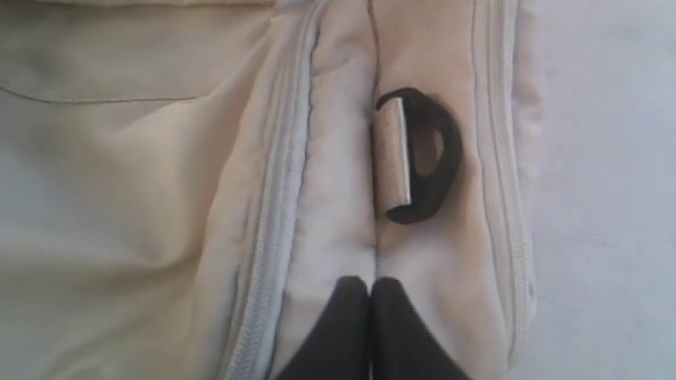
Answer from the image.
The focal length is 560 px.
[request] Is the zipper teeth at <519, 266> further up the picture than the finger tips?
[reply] Yes.
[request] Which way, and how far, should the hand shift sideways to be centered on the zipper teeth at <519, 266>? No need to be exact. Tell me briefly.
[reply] Looks like 48 mm right.
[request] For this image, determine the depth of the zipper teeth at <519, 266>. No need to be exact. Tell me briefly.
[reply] It's 177 mm away.
